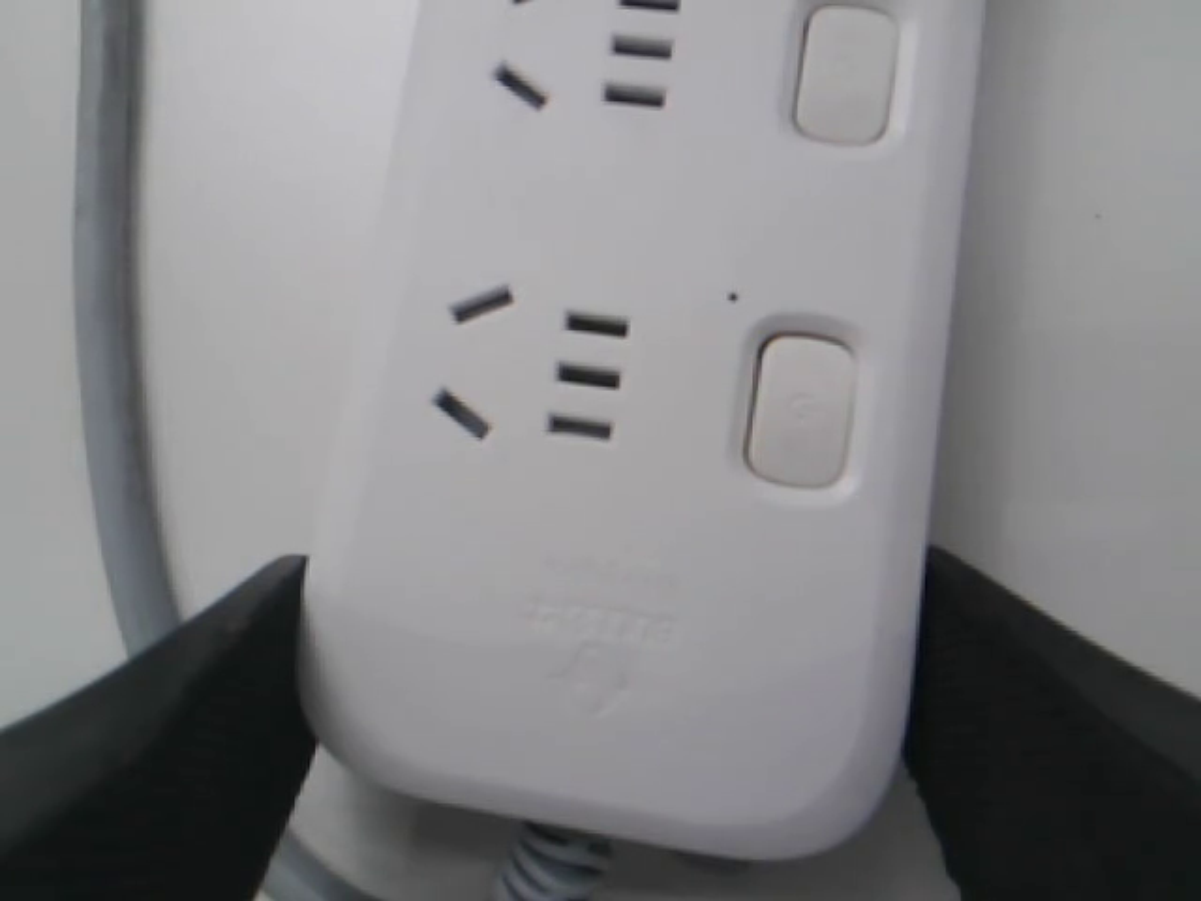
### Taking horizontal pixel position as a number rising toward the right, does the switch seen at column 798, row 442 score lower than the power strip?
No.

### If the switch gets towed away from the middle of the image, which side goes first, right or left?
Right.

